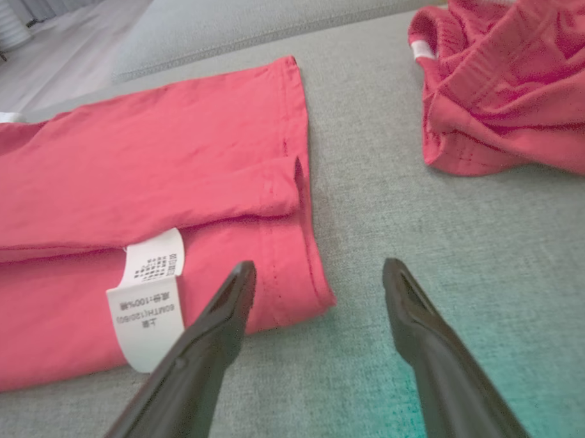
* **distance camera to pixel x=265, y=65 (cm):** 24.9
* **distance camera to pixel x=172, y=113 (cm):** 23.3
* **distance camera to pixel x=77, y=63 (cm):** 184.9
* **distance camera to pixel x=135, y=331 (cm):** 11.4
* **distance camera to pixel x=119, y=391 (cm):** 11.6
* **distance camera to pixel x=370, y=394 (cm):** 9.8
